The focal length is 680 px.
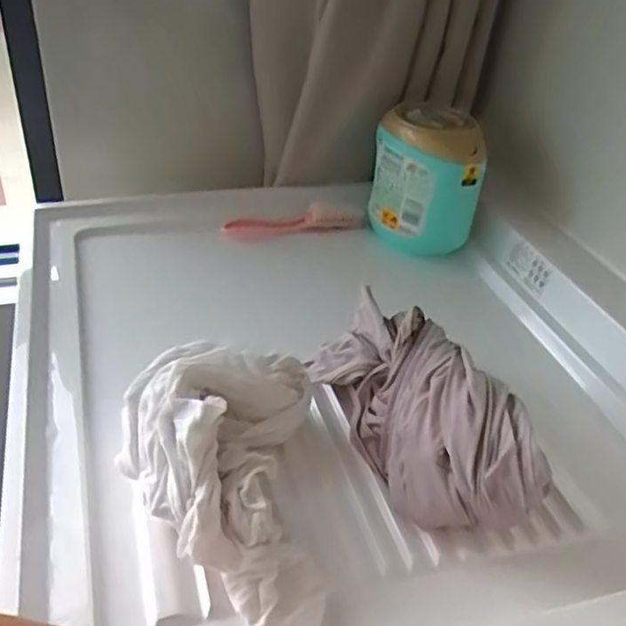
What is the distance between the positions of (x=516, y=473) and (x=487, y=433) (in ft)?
0.12

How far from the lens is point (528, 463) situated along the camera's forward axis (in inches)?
19.41

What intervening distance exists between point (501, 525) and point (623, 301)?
72.4cm

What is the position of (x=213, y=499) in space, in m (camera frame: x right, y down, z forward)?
(-0.066, 0.125, 0.455)

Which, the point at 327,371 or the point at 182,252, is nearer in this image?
the point at 327,371

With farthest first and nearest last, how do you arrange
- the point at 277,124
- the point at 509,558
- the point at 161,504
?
1. the point at 277,124
2. the point at 509,558
3. the point at 161,504

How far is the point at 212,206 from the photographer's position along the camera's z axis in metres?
0.93

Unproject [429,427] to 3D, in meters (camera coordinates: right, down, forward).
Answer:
(0.090, 0.088, 0.528)

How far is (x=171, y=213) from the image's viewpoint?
0.91 m

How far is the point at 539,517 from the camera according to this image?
0.53 m

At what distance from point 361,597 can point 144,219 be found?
59.9 cm

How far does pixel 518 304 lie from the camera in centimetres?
82.7

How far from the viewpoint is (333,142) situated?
971 millimetres

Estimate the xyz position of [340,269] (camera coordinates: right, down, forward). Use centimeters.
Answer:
(3.8, -6.0, 93.2)

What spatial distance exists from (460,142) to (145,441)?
516mm

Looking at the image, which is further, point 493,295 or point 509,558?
point 493,295

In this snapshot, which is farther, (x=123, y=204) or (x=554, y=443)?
(x=123, y=204)

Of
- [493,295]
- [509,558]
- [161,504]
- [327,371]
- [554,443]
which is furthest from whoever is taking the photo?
[493,295]

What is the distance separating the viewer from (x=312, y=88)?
0.89 m

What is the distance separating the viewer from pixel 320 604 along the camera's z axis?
46.1cm

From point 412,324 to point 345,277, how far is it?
330mm

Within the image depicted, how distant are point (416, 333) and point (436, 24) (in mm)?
473

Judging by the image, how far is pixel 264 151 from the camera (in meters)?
1.30
